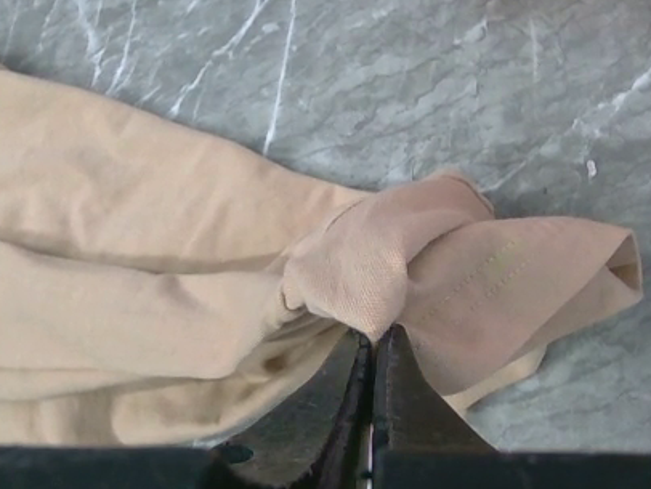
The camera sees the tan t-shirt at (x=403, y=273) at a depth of 15 cm.
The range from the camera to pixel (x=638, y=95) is 25 cm.
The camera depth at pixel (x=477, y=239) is 17 cm.
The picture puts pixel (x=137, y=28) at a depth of 36 cm.
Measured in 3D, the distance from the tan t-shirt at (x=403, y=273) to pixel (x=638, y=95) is 17 cm.
